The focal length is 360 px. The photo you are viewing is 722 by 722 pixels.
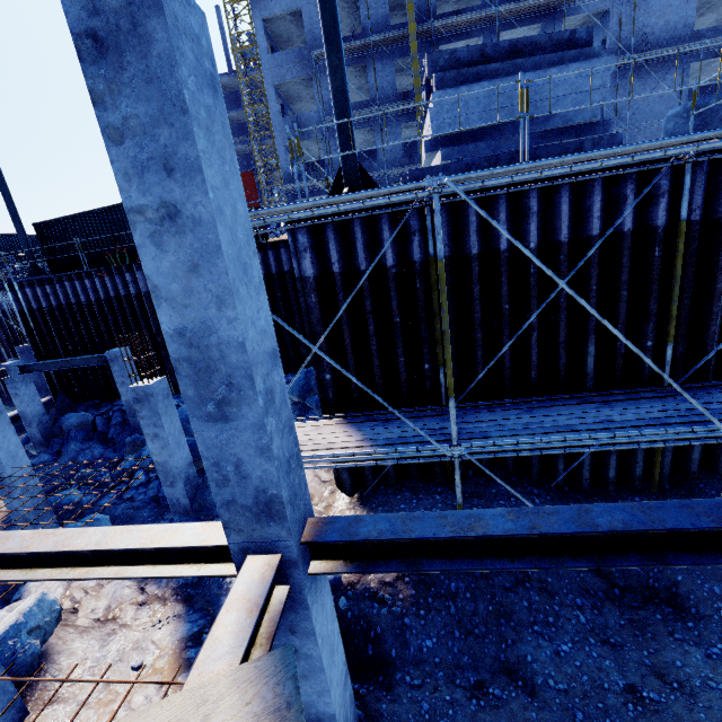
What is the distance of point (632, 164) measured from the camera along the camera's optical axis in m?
5.76

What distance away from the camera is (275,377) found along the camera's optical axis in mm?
3105

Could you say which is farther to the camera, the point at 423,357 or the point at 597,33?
the point at 597,33

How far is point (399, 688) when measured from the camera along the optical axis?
505 cm

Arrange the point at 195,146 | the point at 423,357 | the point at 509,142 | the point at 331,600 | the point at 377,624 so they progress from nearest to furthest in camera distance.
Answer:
1. the point at 195,146
2. the point at 331,600
3. the point at 377,624
4. the point at 423,357
5. the point at 509,142

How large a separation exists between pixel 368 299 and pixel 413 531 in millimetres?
4540

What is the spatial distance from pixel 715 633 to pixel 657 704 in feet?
4.76

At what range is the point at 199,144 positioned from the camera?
2.26 m

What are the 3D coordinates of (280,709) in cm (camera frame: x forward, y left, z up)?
(204, 46, -197)

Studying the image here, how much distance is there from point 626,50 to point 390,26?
15762mm

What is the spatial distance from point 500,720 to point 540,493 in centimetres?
382

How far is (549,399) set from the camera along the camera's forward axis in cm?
718

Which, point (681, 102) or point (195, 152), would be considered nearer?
point (195, 152)

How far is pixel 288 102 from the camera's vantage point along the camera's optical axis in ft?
102

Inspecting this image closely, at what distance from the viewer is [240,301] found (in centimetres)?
260

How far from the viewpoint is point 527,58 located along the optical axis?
8.65 meters

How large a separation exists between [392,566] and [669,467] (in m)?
7.11

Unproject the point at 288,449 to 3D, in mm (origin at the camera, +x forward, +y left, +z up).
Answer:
(3213, 648, -788)

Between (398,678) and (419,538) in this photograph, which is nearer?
(419,538)

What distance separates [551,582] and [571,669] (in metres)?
1.13

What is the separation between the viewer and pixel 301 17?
26.9 meters

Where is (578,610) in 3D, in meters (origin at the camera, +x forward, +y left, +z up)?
(5.61, -3.37, -3.88)

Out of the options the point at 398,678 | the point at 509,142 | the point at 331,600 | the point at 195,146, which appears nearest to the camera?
the point at 195,146
